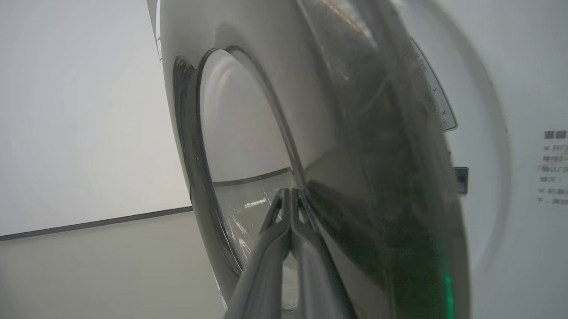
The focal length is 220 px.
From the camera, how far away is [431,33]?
0.132m

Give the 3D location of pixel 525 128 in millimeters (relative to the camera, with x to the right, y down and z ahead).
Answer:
(127, -16, 111)

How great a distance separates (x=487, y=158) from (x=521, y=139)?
2.2 centimetres

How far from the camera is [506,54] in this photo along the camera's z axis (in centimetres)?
10.7

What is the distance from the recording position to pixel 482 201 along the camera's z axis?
0.141m

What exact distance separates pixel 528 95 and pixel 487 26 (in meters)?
0.042

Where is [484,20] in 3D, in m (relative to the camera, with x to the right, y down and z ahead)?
(0.105, -0.073, 0.109)

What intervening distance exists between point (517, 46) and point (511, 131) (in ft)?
0.146

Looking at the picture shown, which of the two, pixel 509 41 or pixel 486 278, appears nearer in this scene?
pixel 509 41

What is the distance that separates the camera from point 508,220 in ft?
0.420

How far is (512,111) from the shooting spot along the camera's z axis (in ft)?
0.371

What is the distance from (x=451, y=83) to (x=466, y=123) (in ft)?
0.089

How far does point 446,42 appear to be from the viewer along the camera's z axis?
0.419 feet

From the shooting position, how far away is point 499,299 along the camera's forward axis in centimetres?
13.7

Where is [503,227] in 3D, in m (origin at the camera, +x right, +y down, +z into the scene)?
(0.137, 0.042, 0.132)

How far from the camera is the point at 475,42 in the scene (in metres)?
0.115

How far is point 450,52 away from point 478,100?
3.4 cm

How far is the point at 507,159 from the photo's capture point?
4.87 inches

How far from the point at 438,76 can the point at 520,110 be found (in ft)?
0.153
